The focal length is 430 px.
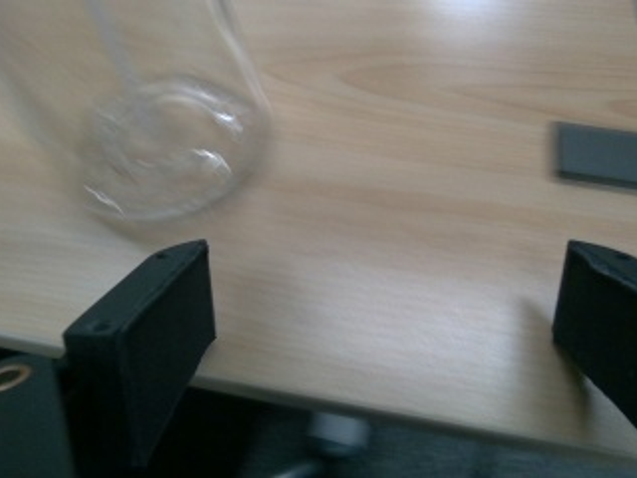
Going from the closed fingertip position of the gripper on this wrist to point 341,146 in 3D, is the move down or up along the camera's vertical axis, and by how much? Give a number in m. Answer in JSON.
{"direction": "up", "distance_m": 0.035}

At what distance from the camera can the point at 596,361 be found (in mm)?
78

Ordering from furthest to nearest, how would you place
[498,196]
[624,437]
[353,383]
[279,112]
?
1. [279,112]
2. [498,196]
3. [353,383]
4. [624,437]

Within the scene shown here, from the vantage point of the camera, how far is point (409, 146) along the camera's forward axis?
13.2cm

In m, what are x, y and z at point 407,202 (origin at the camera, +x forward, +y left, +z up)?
(0.121, -0.025, 0.010)

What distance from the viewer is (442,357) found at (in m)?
0.100

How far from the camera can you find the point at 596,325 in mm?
77

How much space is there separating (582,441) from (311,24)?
15.8cm

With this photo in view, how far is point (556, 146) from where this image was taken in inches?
5.09

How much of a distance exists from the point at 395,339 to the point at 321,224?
3.7 cm

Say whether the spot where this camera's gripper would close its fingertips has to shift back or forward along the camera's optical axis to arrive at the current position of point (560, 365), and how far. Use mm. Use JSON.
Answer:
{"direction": "back", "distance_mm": 22}

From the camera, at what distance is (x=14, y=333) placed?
0.112m

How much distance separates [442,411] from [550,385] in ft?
0.082

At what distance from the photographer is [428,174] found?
12.6cm

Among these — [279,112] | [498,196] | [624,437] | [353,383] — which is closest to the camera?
[624,437]

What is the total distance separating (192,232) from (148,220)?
14 mm

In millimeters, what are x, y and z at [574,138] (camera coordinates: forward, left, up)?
(128, -79, 31)

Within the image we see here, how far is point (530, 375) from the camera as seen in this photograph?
96 mm

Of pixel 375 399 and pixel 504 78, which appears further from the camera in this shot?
pixel 504 78

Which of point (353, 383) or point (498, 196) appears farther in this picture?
point (498, 196)

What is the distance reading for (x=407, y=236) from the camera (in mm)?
115

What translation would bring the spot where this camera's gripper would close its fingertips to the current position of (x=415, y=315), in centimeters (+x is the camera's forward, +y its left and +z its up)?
(-0.8, -0.7, -1.2)

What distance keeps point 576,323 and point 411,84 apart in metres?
0.096

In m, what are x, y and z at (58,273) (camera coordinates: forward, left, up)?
(0.121, 0.070, -0.009)

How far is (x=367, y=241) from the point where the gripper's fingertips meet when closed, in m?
0.007

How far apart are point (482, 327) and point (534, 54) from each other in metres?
0.109

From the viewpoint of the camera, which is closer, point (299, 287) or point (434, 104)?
point (299, 287)
